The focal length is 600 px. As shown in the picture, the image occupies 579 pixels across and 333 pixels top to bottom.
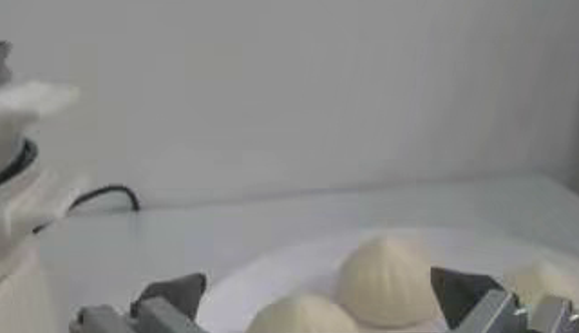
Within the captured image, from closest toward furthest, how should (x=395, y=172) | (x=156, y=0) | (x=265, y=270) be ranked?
(x=265, y=270) < (x=156, y=0) < (x=395, y=172)

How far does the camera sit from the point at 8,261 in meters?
0.35

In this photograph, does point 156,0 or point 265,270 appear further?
point 156,0

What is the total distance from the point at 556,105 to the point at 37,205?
0.61 metres

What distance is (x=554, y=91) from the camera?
0.71 meters

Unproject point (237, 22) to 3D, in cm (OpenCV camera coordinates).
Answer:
(-5.7, -16.1, 66.7)

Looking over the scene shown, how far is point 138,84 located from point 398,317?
0.41 m

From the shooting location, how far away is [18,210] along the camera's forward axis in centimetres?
33.5

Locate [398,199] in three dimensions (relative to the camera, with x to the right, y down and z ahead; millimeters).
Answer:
(125, 38, 681)

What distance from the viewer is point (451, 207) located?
0.65 m

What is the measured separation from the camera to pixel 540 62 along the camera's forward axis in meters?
0.70

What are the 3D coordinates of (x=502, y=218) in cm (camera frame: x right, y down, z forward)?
(22.0, 5.3, 61.3)

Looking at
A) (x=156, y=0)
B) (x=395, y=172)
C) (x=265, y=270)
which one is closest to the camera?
(x=265, y=270)

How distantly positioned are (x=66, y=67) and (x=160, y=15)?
0.12 m

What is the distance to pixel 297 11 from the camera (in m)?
0.67

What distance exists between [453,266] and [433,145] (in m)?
0.24

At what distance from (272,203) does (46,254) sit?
0.818 ft

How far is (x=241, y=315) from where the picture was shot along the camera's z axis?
443 mm

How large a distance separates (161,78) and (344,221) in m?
0.26

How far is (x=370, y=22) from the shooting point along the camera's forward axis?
0.68m

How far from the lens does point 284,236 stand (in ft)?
1.99

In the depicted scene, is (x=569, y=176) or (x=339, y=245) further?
(x=569, y=176)

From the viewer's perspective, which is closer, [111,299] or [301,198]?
[111,299]
